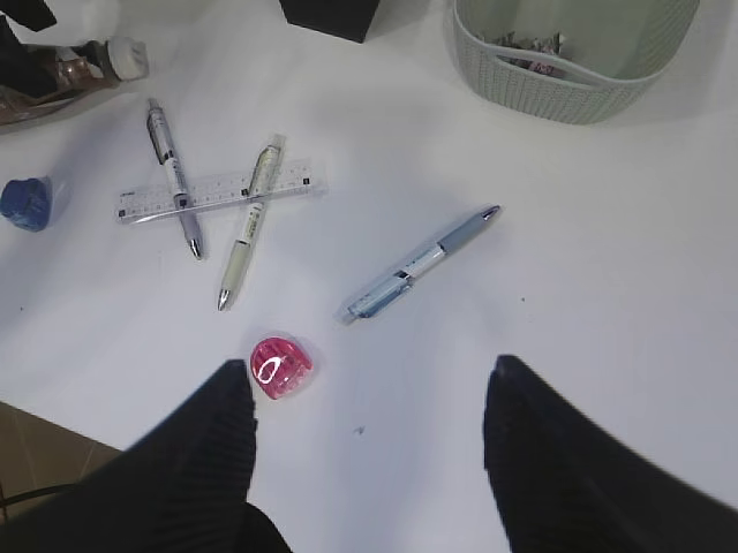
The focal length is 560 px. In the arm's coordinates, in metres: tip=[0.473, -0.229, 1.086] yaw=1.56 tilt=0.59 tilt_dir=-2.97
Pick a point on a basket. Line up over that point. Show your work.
Basket: pixel (624, 40)
Going straight down, the gripper lands at: (406, 349)
Gap right in the image ~ 0.177 m
Gap up in the image ~ 0.242 m
Image right, in the arm's axes = (cos(yaw), sin(yaw)) = (cos(1.56), sin(1.56)) = (0.011, 1.000)
Image up, in the arm's axes = (-sin(yaw), cos(yaw)) = (-1.000, 0.011)
Move = gap right * image right + gap up * image up = 0.177 * (0.011, 1.000) + 0.242 * (-1.000, 0.011) = (-0.240, 0.180) m
New position = tip + move = (0.473, -0.229) + (-0.240, 0.180) = (0.233, -0.049) m
Length of the move = sqrt((-0.240)**2 + 0.180**2) = 0.300 m
Lined up to begin with (within 0.02 m)? 0.300 >= 0.02, so no
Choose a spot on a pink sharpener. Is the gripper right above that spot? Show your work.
Pink sharpener: pixel (280, 365)
Going straight down, the gripper lands at: (406, 349)
Gap right in the image ~ -0.090 m
Gap up in the image ~ -0.011 m
Image right, in the arm's axes = (cos(yaw), sin(yaw)) = (cos(1.56), sin(1.56)) = (0.011, 1.000)
Image up, in the arm's axes = (-sin(yaw), cos(yaw)) = (-1.000, 0.011)
Move = gap right * image right + gap up * image up = -0.090 * (0.011, 1.000) + (-0.011) * (-1.000, 0.011) = (0.010, -0.090) m
New position = tip + move = (0.473, -0.229) + (0.010, -0.090) = (0.483, -0.319) m
Length of the move = sqrt(0.010**2 + (-0.090)**2) = 0.091 m
Lined up (within 0.02 m)? 0.091 >= 0.02, so no
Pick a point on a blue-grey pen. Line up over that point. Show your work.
Blue-grey pen: pixel (385, 293)
Going straight down, the gripper lands at: (406, 349)
Gap right in the image ~ -0.014 m
Gap up in the image ~ 0.041 m
Image right, in the arm's axes = (cos(yaw), sin(yaw)) = (cos(1.56), sin(1.56)) = (0.011, 1.000)
Image up, in the arm's axes = (-sin(yaw), cos(yaw)) = (-1.000, 0.011)
Move = gap right * image right + gap up * image up = -0.014 * (0.011, 1.000) + 0.041 * (-1.000, 0.011) = (-0.041, -0.014) m
New position = tip + move = (0.473, -0.229) + (-0.041, -0.014) = (0.432, -0.243) m
Length of the move = sqrt((-0.041)**2 + (-0.014)**2) = 0.043 m
Lined up to begin with (within 0.02 m)? 0.043 >= 0.02, so no
